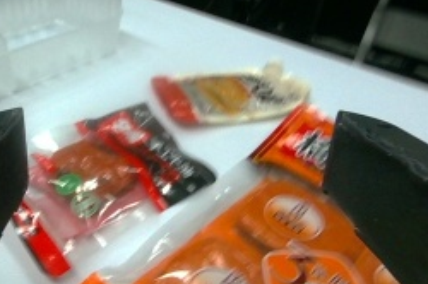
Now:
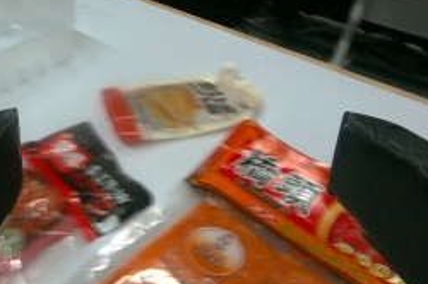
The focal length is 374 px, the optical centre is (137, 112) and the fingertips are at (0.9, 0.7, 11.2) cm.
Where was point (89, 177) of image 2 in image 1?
[153, 152]
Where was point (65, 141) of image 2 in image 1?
[125, 119]
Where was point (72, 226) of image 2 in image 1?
[144, 194]
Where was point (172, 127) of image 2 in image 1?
[225, 112]
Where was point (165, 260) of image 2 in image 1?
[243, 226]
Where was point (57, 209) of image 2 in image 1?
[127, 178]
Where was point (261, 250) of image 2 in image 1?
[338, 218]
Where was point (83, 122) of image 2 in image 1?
[140, 103]
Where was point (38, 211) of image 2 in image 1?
[110, 179]
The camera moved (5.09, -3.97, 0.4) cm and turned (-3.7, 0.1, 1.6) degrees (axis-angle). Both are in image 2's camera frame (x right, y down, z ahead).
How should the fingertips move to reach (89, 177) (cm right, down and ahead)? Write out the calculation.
Same point in image 1: (153, 152)
Lens distortion: small
Without the rotation = (153, 152) rotated by (3.7, -0.1, -1.6) degrees = (153, 127)
Parallax in x = 153 - 89 = 64 px
Pixels from centre = 153 - 137 = 16 px
Depth = (focal length * move right - pixels from centre * move ahead) / parallax = (374 * 5.09 - 16 * 0.4) / 64 = (1903.66 - 6.4) / 64 = 1897.26 / 64 = 29.6 cm
Right of the camera = (x - centre x) * depth / focal length = (89 - 137) * 29.6 / 374 = -3.8 cm
Down from the camera = (y - centre y) * depth / focal length = (177 - 112) * 29.6 / 374 = 5.1 cm
Offset = (right, down, depth) - fingertips = (-3.8, 5.1, 29.6) - (0.9, 0.7, 11.2) = (-4.7, 4.4, 18.4) cm
If I closed now, would that point be between the fingertips? no
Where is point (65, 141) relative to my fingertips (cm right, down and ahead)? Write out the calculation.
Same point in image 1: (125, 119)
Lens distortion: small
Without the rotation = (125, 119) rotated by (3.7, -0.1, -1.6) degrees = (124, 95)
Parallax in x = 124 - 65 = 59 px
Pixels from centre = 124 - 137 = -13 px
Depth = (focal length * move right - pixels from centre * move ahead) / parallax = (374 * 5.09 - (-13) * 0.4) / 59 = (1903.66 - (-5.2)) / 59 = 1908.86 / 59 = 32.4 cm
Right of the camera = (x - centre x) * depth / focal length = (65 - 137) * 32.4 / 374 = -6.2 cm
Down from the camera = (y - centre y) * depth / focal length = (141 - 112) * 32.4 / 374 = 2.5 cm
Offset = (right, down, depth) - fingertips = (-6.2, 2.5, 32.4) - (0.9, 0.7, 11.2) = (-7.1, 1.8, 21.2) cm
If I closed now, would that point be between the fingertips? no
